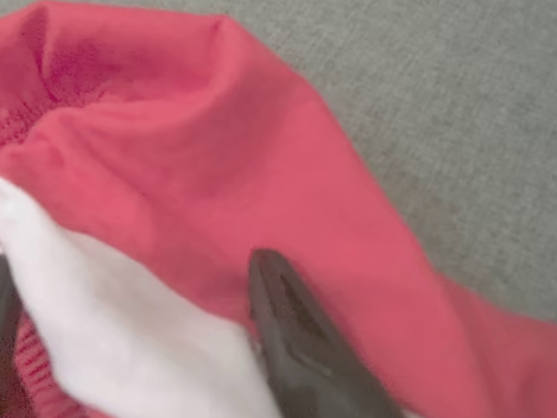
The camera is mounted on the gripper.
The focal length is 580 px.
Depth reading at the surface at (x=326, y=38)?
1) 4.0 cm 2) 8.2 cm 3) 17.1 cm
3)
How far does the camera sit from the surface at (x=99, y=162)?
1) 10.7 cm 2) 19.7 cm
1)
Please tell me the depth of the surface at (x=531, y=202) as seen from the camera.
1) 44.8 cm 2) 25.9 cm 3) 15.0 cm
3)
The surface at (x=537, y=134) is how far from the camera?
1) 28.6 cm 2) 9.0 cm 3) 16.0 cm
3)
